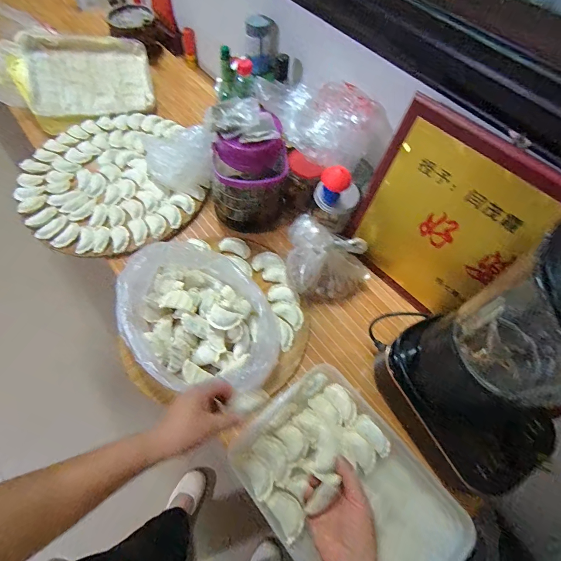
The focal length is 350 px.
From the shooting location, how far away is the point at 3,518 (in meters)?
0.313

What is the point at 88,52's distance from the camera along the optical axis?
0.915m

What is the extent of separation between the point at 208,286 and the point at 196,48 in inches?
32.76

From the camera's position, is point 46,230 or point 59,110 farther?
point 59,110

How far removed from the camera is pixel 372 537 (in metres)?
0.414

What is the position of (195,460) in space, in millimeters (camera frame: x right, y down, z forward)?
(-283, 595, 1180)

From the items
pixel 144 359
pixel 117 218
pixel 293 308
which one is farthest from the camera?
pixel 117 218

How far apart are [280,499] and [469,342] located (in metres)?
0.348

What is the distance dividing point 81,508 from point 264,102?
0.625m

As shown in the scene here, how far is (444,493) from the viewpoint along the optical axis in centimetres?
53.6

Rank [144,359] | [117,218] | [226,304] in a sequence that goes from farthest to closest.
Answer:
[117,218] → [226,304] → [144,359]

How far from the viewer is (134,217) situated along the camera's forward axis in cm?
75.8

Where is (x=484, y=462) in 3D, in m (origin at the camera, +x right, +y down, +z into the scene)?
(0.297, 0.264, 0.537)

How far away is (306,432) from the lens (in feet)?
1.841

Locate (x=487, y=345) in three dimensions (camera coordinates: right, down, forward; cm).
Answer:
(27.5, 8.4, 48.0)

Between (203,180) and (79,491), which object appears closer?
(79,491)

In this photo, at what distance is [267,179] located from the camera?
2.076ft

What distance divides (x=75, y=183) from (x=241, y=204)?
43.0 cm

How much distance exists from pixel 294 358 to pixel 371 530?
284 millimetres

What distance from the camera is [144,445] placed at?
0.401m

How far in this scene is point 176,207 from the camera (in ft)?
2.542

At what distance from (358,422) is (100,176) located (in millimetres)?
771

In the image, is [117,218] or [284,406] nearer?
[284,406]
